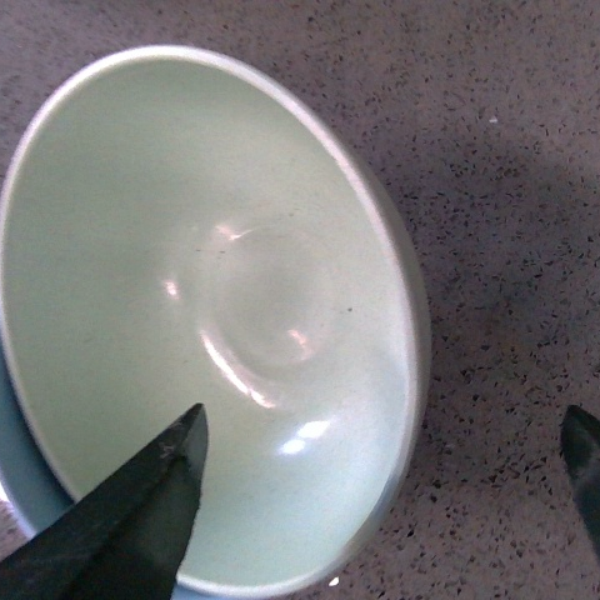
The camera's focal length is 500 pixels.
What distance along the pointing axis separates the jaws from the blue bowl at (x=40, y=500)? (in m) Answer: 0.019 m
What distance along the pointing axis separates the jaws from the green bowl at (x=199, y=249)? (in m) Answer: 0.094 m
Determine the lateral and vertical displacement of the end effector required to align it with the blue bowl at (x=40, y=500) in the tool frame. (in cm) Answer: 9.3 cm to the left, 5.0 cm down
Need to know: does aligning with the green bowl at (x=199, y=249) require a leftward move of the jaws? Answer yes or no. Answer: yes
